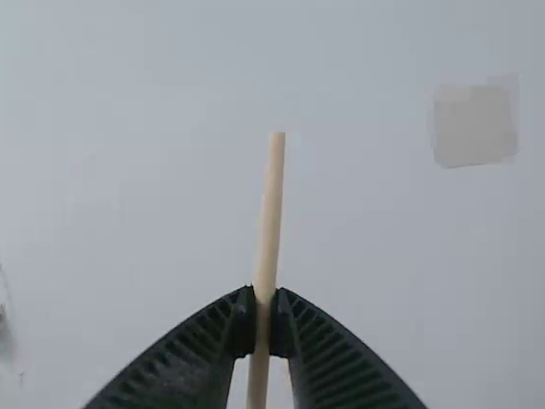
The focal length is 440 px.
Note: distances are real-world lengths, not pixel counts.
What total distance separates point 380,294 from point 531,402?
0.482 ft

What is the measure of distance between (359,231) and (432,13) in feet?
0.610

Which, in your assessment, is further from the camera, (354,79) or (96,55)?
(96,55)

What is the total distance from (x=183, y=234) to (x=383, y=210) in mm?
210

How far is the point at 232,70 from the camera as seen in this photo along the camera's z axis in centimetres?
42.1

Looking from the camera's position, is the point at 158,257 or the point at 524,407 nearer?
the point at 524,407

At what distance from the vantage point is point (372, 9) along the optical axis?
361mm

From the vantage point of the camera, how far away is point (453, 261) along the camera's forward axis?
0.357 metres

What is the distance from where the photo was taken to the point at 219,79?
427 millimetres

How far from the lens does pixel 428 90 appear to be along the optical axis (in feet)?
1.153

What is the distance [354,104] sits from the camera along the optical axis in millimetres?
374

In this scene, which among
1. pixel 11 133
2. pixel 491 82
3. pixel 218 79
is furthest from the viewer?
pixel 11 133

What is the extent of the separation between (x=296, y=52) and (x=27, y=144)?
319 mm

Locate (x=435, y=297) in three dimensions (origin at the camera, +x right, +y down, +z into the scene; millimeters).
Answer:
(138, 78, 364)

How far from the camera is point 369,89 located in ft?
1.208

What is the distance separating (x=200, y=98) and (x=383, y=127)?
0.182 metres

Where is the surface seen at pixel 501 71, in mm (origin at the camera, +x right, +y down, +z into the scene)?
(177, -103, 334)

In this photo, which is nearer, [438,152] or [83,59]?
[438,152]

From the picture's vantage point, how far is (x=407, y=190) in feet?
1.194

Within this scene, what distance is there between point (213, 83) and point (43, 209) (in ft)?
0.813

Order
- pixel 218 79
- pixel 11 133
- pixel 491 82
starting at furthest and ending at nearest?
pixel 11 133
pixel 218 79
pixel 491 82

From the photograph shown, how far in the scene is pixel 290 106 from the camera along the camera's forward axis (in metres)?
0.399

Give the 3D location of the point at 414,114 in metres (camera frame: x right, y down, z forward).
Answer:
(0.116, -0.074, 0.357)
